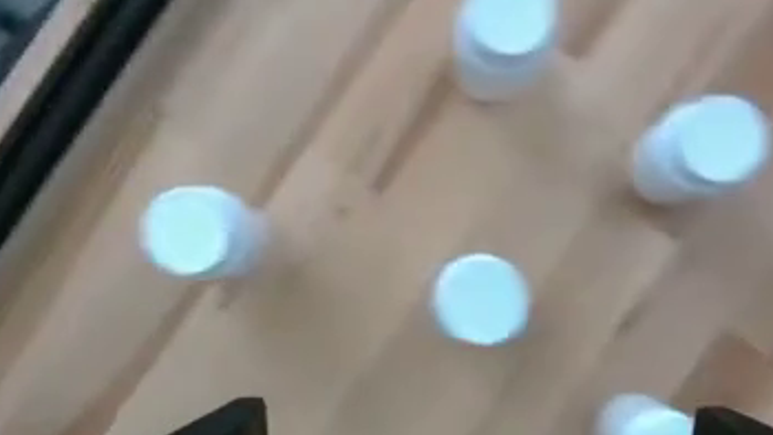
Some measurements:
Could you tell me whether one of the pill bottles would fit into a gap 0.8 inches wide? Return JSON.
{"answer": false}
